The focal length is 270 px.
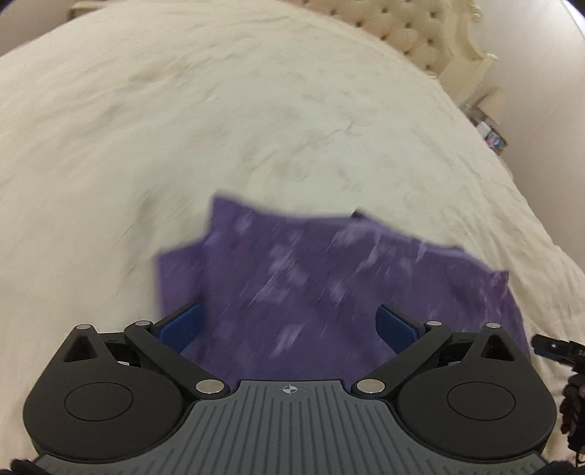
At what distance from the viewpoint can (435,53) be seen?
1.039 metres

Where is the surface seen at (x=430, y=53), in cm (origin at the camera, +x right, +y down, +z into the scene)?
(81.4, -108.3, 104.7)

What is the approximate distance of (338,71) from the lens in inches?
24.39

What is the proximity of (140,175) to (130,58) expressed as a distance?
29.1 cm

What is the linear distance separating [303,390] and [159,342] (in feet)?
0.169

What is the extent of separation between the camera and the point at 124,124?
243mm

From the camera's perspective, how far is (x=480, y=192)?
0.567 m

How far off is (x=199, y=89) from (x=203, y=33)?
29.9 cm

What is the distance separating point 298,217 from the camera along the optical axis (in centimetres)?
27.9

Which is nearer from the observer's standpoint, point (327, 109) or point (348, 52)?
point (327, 109)

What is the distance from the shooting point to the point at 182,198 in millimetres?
229

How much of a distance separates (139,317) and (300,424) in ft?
0.509

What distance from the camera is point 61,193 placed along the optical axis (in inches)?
6.90

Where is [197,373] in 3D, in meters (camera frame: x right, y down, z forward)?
(-0.024, 0.035, 0.069)

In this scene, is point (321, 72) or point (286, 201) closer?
point (286, 201)

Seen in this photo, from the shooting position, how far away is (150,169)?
9.02 inches

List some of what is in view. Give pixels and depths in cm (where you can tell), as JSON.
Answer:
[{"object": "tufted cream headboard", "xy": [420, 33]}, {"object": "purple patterned garment", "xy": [314, 270]}, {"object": "cream bedspread", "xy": [182, 128], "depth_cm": 27.6}]

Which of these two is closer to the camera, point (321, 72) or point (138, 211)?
point (138, 211)
